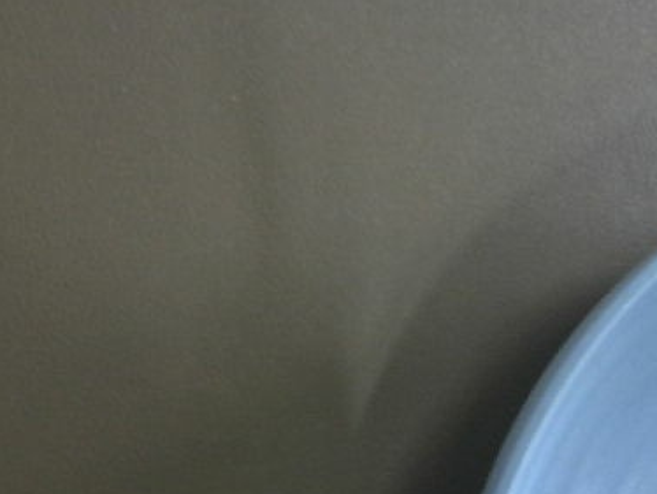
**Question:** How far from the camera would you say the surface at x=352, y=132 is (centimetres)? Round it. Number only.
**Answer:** 15

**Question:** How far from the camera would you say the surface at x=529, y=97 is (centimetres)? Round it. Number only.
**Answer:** 16

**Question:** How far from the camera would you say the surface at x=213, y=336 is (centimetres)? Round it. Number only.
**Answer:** 15

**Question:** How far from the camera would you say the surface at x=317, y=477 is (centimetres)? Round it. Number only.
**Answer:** 15

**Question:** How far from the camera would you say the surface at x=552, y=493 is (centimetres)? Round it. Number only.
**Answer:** 16

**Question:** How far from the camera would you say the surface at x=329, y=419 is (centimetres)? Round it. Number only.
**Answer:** 15

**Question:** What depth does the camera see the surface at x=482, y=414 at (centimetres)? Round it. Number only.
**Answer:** 16

